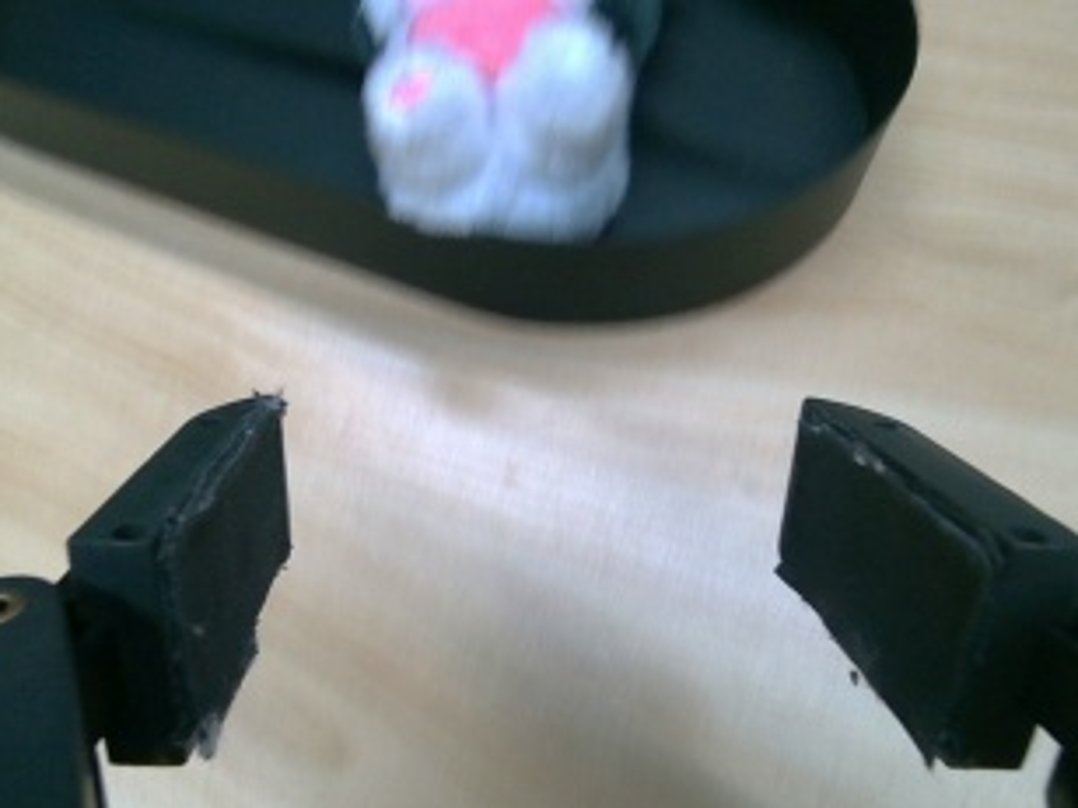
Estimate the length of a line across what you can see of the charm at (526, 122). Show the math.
True size ~ 5.1 cm
Edge pixels: (365, 122), (628, 122)
Size in the image = 628 - 365 = 263 px
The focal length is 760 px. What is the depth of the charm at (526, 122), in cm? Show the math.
Depth = focal length * true size / size in the image = 760 * 5.1 / 263 = 14.7 cm
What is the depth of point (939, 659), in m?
0.073
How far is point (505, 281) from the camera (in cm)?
16.3
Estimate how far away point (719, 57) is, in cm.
21.4
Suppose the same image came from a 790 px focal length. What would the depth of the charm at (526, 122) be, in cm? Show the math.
Depth = focal length * true size / size in the image = 790 * 5.1 / 263 = 15.3 cm
